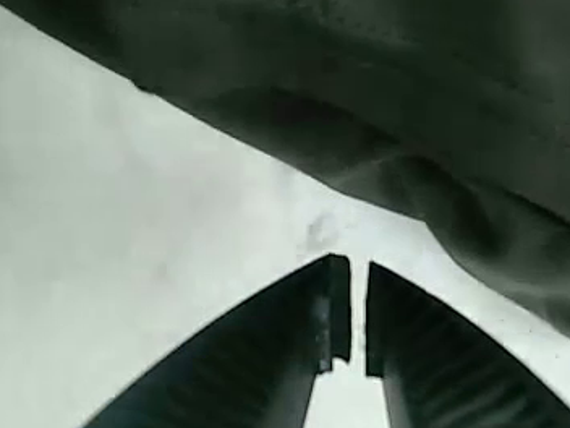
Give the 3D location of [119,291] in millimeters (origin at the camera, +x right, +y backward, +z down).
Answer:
(-37, -176, 17)

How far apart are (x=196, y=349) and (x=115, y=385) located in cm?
8.5

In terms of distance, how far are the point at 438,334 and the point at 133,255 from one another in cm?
8.5

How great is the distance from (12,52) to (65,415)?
0.292ft

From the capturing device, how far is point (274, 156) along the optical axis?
6.20 inches

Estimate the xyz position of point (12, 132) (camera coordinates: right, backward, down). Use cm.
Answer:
(-5.7, -16.4, -1.8)

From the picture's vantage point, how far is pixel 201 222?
0.547 ft

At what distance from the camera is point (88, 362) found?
0.185m

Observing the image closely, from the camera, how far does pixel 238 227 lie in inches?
6.53

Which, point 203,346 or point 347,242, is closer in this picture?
point 203,346

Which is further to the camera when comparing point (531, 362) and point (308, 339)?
point (531, 362)

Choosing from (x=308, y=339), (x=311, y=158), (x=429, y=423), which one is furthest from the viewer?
(x=311, y=158)

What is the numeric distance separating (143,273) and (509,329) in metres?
0.085

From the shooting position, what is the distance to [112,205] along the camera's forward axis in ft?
0.551

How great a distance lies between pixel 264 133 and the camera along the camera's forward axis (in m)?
0.152

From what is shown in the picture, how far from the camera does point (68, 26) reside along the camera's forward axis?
0.150m

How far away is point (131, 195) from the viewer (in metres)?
0.166

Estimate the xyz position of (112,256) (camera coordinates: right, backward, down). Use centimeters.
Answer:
(-3.8, -17.3, 0.9)

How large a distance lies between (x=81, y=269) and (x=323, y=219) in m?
0.056

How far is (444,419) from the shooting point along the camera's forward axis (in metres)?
0.091

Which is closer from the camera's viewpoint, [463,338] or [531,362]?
[463,338]

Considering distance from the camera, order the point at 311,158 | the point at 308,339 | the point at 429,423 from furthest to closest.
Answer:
the point at 311,158
the point at 308,339
the point at 429,423

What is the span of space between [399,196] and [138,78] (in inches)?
2.28
